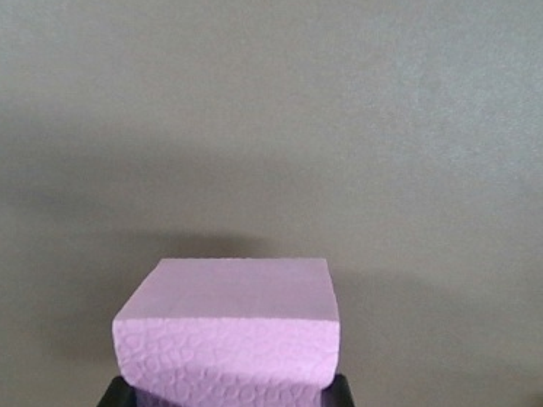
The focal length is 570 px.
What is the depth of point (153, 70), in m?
0.258
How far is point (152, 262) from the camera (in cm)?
27.0
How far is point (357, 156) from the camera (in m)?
0.259
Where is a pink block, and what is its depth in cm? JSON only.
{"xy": [226, 343], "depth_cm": 14.4}
